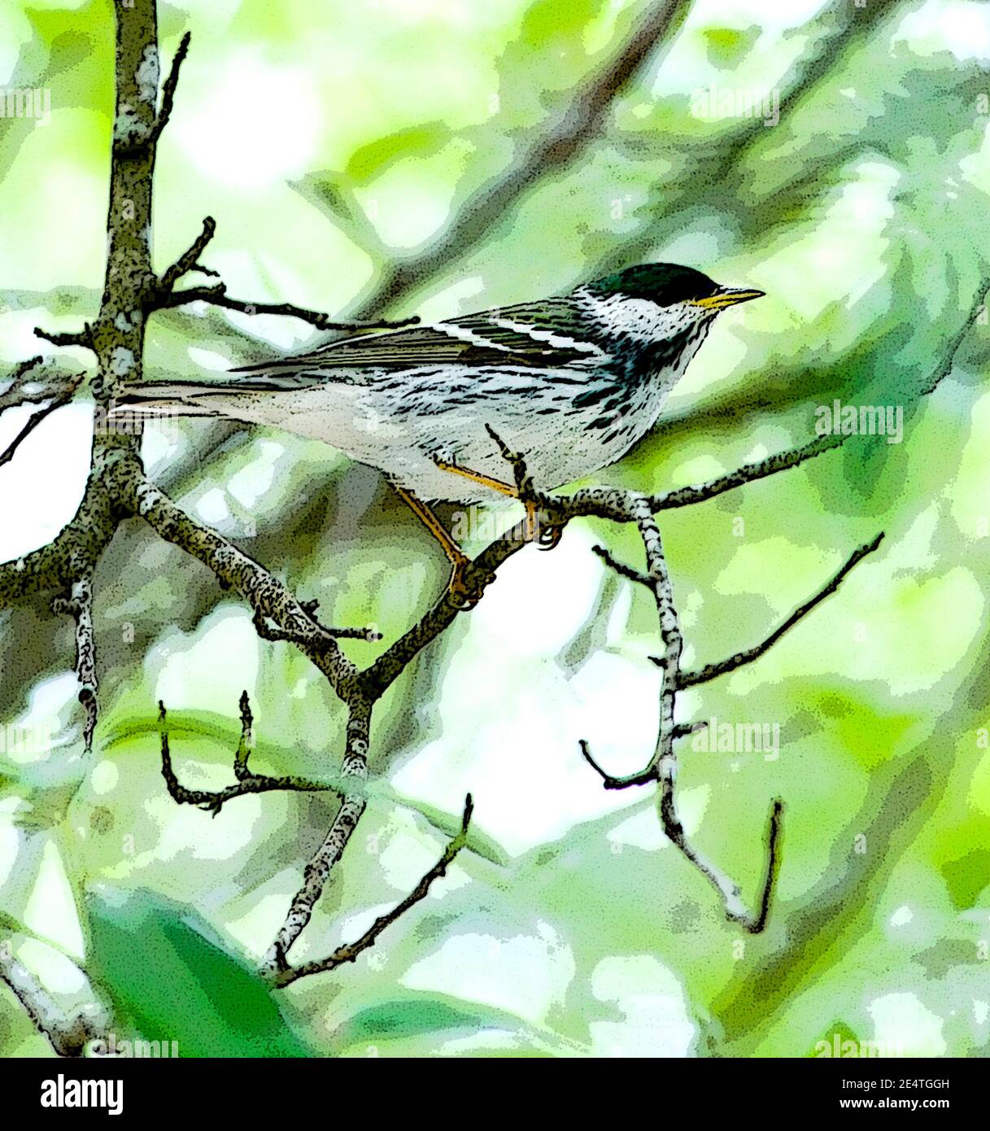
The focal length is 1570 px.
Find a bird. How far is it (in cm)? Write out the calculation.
Location: (481, 389)
Edges: (111, 417), (762, 294)
Size in the image = sqrt((762 - 111)^2 + (417 - 294)^2) = 663 px
Physical size ≈ 13.3 cm
Distance from the camera = focal length * physical size / size in the image = 1570 * 13.3 / 663 = 31.5 cm
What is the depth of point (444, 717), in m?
0.323
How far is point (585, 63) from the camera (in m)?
0.329
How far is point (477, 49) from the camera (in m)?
0.329
